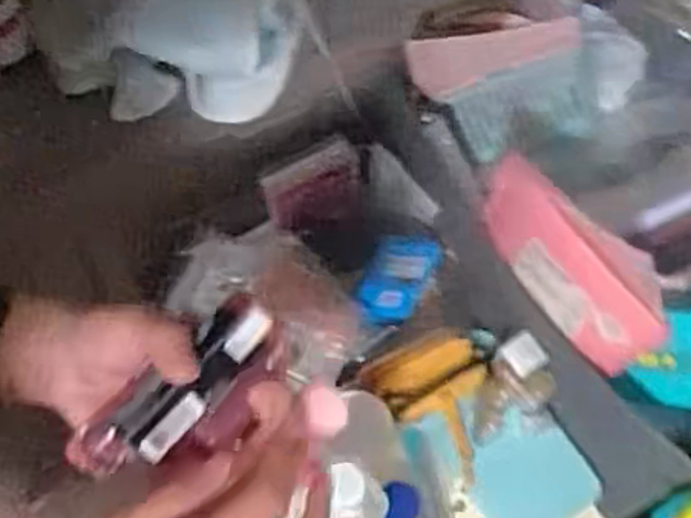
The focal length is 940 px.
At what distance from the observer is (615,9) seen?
2.902 ft

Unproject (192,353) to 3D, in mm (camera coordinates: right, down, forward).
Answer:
(-70, 43, 430)

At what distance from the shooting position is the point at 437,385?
2.760 ft

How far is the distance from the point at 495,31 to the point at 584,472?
39.9 cm

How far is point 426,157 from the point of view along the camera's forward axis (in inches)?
33.91

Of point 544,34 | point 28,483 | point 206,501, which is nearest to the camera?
point 206,501

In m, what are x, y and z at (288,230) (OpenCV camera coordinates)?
(-0.052, -0.026, 0.866)

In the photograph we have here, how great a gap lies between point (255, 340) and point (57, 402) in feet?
0.372

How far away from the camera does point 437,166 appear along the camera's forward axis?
2.825 ft

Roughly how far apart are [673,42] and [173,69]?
47.3 centimetres

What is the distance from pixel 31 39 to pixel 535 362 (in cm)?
47.7

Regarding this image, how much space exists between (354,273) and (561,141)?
23.6cm

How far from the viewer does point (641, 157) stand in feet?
2.780

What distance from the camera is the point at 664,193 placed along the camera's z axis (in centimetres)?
78.7

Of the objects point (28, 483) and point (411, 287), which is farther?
point (411, 287)

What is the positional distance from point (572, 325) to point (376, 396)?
0.618 feet

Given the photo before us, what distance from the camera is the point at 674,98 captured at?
914mm

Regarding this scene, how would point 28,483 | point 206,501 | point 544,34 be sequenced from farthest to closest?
point 544,34 → point 28,483 → point 206,501

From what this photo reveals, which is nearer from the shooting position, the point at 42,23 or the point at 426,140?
the point at 42,23

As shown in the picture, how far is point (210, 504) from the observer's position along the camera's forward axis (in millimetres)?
395

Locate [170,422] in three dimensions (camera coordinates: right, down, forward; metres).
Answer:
(-0.080, 0.074, 0.431)

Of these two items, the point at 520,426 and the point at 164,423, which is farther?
the point at 520,426

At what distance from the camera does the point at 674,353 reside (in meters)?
0.756
